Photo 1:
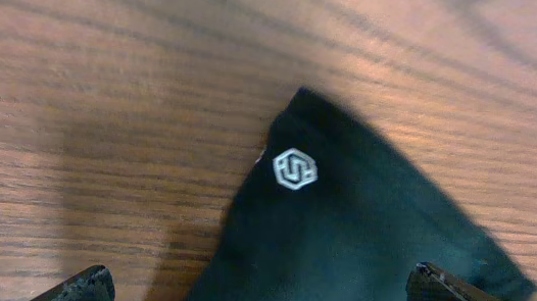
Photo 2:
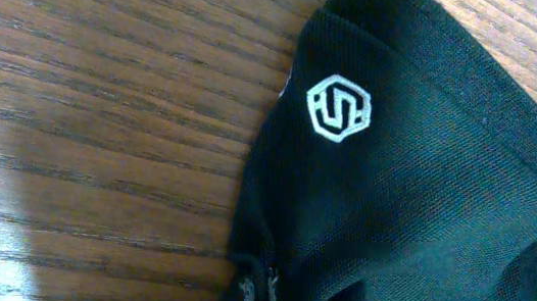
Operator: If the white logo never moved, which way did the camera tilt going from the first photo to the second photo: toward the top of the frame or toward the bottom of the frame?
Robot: Toward the bottom of the frame
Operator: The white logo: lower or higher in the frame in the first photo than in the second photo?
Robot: Lower
